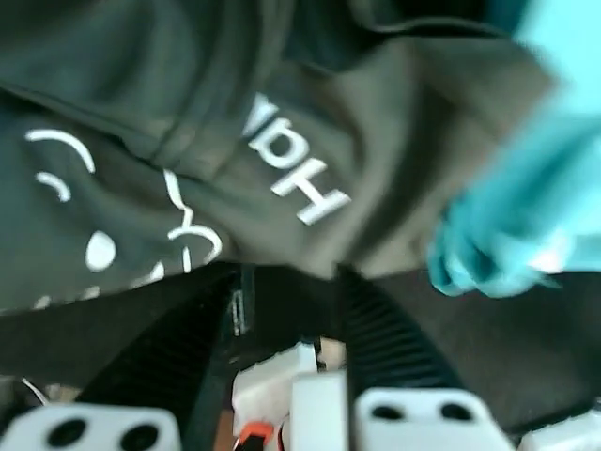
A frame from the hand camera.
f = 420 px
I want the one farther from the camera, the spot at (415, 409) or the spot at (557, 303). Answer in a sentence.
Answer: Of the two, the spot at (415, 409) and the spot at (557, 303), the farther is the spot at (557, 303).
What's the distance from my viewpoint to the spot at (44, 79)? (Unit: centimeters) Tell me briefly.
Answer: The spot at (44, 79) is at a depth of 12.4 centimeters.
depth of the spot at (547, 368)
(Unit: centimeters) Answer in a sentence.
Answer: Seen from the camera, the spot at (547, 368) lies at a depth of 22.8 centimeters.
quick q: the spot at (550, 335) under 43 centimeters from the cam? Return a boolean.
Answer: true
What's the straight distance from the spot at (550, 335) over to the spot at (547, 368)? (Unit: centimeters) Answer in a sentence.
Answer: The actual distance between the spot at (550, 335) and the spot at (547, 368) is close to 2.4 centimeters.
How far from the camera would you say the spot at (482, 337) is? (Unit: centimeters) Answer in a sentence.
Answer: Measured from the camera, the spot at (482, 337) is 21.3 centimeters away.
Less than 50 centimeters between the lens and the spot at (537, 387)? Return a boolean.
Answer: true
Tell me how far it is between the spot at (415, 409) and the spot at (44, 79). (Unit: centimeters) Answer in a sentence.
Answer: Measured in 3D, the distance from the spot at (415, 409) to the spot at (44, 79) is 13.1 centimeters.
